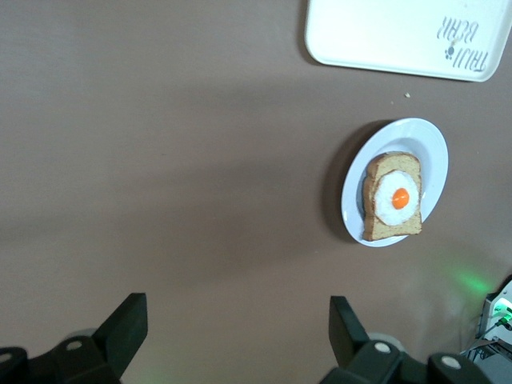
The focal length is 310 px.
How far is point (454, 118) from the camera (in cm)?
54.2
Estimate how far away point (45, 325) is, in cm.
38.9
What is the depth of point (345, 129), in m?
0.463
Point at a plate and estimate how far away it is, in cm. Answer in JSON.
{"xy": [417, 136], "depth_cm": 48.4}
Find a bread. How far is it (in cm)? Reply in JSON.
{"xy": [390, 162], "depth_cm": 48.9}
